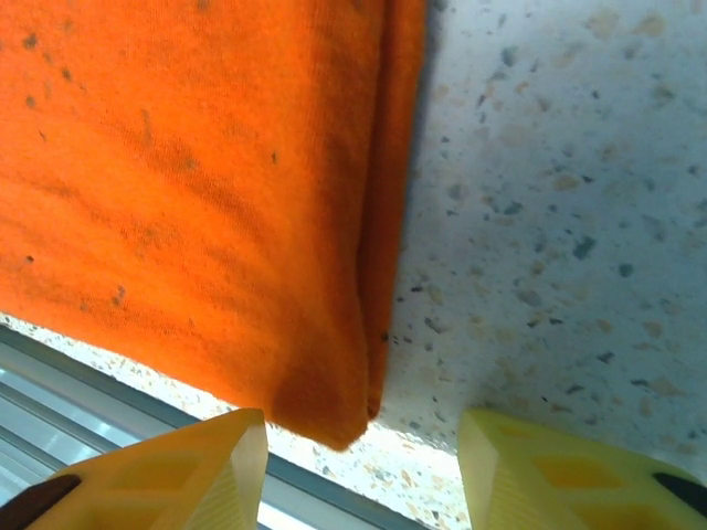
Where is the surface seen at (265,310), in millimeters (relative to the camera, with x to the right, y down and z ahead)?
(-21, 10, 101)

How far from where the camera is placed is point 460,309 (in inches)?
3.40

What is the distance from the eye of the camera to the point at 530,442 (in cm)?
7.3

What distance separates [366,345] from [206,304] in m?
0.042

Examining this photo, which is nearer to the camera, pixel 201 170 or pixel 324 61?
pixel 324 61

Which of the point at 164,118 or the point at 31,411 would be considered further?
the point at 31,411

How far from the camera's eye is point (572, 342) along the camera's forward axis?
79 millimetres

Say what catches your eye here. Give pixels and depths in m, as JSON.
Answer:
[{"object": "shirt", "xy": [326, 409], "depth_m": 0.100}]

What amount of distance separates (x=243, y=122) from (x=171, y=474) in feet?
0.220

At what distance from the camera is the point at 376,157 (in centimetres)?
8.2

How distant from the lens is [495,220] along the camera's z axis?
78mm

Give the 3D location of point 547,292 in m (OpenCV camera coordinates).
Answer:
(0.035, 0.004, 0.078)

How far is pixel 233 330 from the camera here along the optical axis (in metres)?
0.106

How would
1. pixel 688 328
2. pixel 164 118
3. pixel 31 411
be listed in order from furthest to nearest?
pixel 31 411 → pixel 164 118 → pixel 688 328

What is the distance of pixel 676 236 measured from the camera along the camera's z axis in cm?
6.7

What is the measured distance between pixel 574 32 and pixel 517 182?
0.92 inches

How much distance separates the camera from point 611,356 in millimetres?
77
